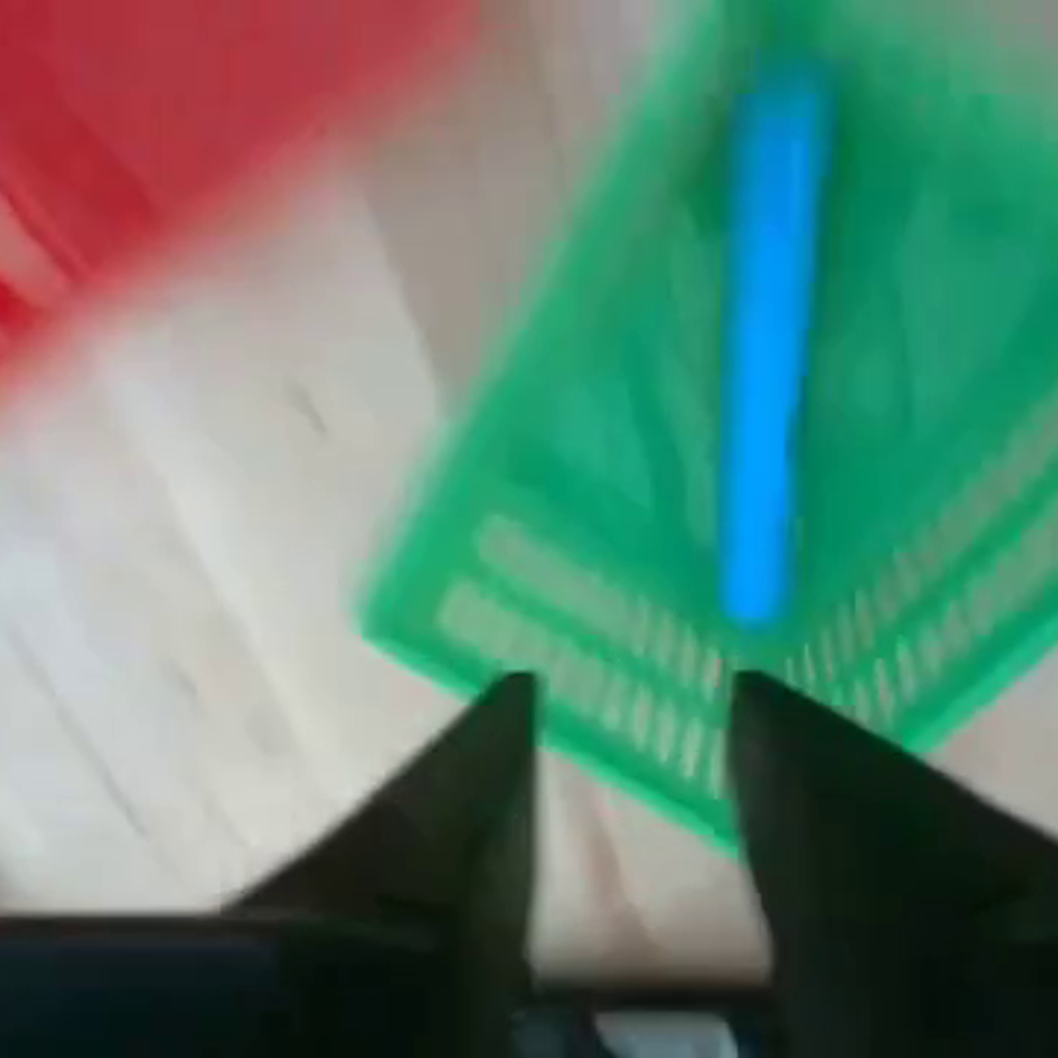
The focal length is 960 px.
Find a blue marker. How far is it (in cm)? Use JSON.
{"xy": [771, 354], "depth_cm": 19.3}
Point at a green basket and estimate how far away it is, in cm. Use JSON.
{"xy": [1027, 445], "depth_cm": 20.0}
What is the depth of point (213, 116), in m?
0.216
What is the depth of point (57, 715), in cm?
35.3
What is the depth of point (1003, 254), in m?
0.193
